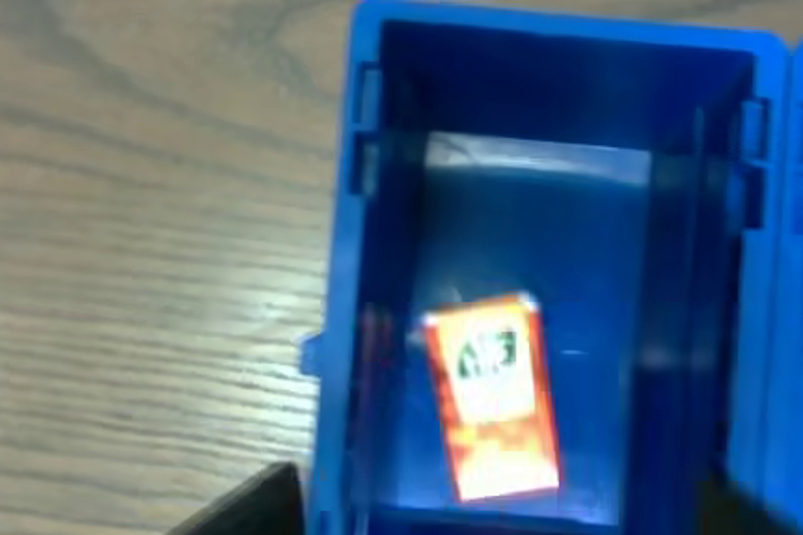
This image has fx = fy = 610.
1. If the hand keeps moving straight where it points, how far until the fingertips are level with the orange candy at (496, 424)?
71 millimetres
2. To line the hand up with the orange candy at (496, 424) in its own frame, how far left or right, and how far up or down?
left 2 millimetres / down 43 millimetres
